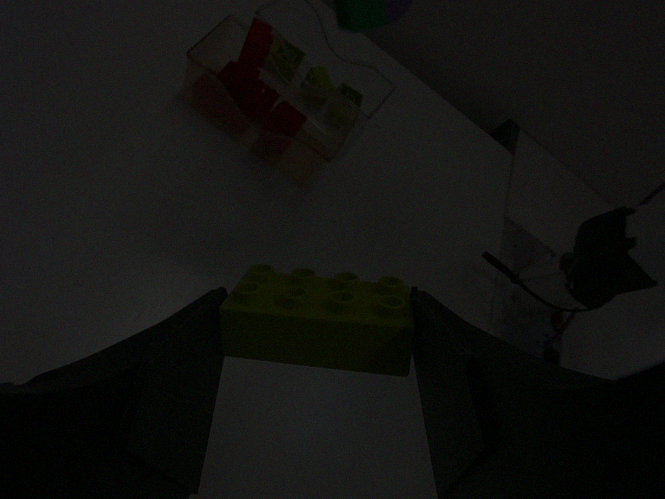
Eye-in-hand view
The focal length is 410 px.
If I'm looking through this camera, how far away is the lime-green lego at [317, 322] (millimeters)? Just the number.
130
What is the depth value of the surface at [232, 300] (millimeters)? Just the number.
138
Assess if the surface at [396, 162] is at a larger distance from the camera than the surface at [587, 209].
no
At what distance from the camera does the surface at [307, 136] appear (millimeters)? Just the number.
465
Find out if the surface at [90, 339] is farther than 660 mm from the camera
no
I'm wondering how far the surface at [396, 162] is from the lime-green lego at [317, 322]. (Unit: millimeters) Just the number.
427
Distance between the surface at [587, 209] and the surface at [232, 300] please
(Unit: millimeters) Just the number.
743
